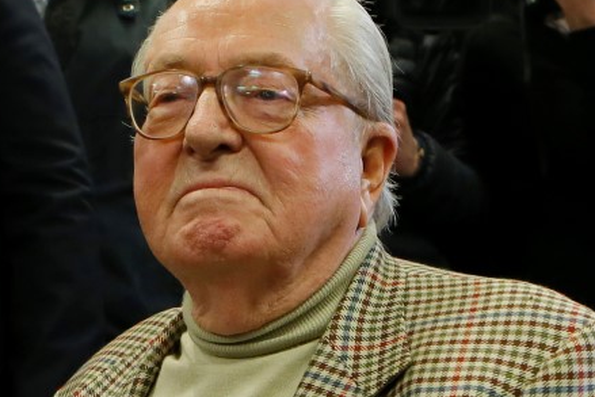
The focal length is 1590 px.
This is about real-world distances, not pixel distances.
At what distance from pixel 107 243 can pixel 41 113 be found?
31 cm

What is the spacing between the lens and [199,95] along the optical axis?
1.79m

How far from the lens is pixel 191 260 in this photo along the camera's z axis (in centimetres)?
173

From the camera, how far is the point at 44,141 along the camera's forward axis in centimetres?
243

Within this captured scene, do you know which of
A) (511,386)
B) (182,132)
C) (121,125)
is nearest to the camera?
(511,386)

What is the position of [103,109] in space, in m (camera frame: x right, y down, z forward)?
(-0.33, -0.15, 2.71)

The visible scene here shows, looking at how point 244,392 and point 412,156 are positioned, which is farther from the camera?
point 412,156

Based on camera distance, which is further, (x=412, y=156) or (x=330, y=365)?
(x=412, y=156)

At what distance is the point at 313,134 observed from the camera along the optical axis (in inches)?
69.3

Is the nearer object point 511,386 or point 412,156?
point 511,386

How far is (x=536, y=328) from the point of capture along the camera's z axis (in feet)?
5.10

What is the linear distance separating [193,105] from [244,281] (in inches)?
8.4

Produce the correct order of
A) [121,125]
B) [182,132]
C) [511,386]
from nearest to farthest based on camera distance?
[511,386]
[182,132]
[121,125]

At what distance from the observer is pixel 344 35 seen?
1.81 m

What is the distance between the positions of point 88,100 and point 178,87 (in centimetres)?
94

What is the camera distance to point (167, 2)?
9.12ft

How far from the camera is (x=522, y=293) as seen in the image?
1.60m

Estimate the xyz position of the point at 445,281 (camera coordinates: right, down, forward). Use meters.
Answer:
(0.16, 0.09, 1.71)

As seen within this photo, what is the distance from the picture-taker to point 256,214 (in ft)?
5.67

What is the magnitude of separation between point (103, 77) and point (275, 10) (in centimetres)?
98

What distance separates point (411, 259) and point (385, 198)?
0.92 metres

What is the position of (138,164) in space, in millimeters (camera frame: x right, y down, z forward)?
(-184, -39, 1837)

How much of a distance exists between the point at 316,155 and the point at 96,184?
39.1 inches
